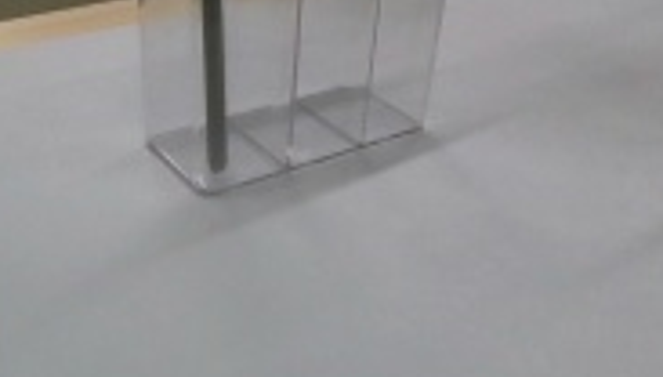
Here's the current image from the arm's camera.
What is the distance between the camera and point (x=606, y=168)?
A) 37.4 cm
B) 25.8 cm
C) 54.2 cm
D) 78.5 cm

A

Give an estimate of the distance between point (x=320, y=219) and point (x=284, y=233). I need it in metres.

0.018 m

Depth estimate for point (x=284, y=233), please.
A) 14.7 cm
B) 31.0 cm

B

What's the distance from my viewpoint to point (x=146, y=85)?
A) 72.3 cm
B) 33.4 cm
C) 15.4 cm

B

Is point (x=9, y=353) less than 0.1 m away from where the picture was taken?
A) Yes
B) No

B

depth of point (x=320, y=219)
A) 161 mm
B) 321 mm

B

